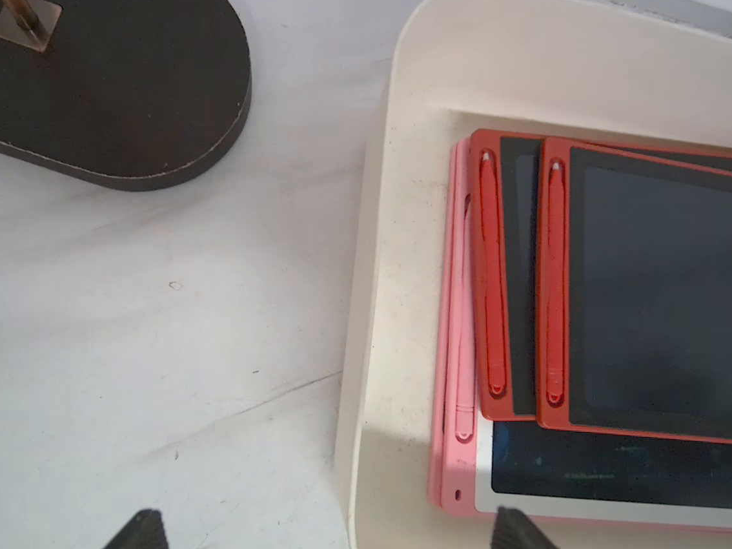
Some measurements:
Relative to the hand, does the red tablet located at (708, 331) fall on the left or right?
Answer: Right.
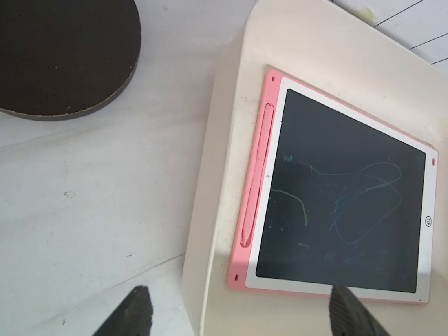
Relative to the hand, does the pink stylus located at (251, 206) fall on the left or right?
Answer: Right.
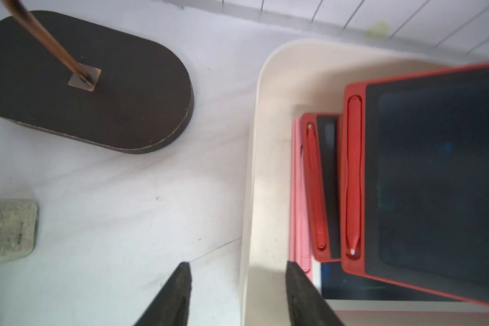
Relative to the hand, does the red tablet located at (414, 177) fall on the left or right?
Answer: Right.
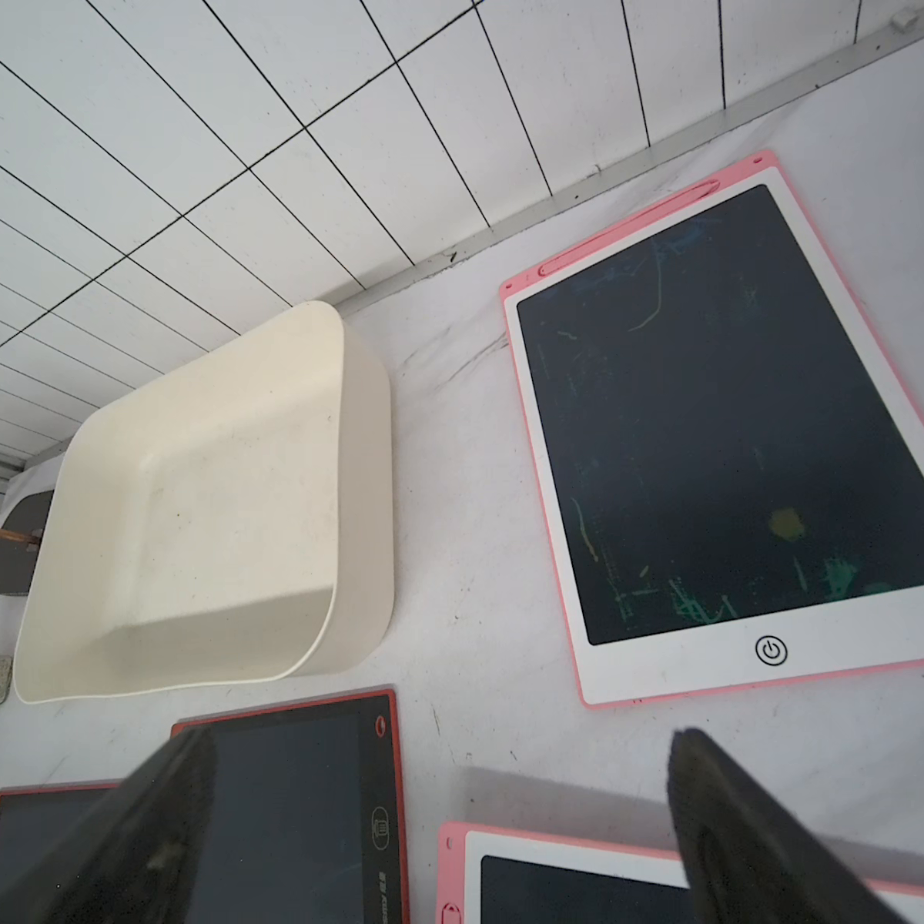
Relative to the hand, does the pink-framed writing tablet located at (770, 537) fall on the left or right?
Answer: Right.
